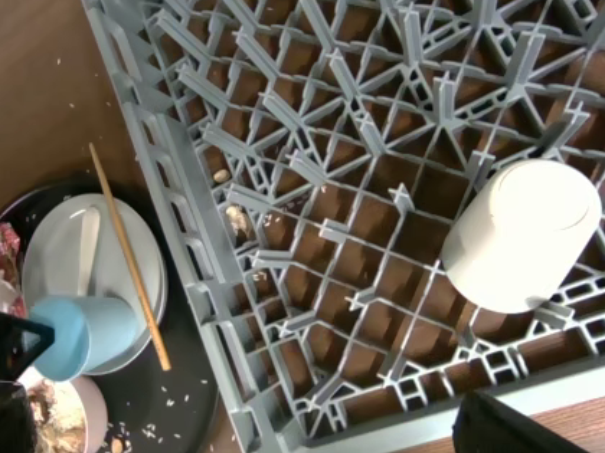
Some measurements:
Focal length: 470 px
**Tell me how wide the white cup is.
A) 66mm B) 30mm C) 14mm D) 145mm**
A

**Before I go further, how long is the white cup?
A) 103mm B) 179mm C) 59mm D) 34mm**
A

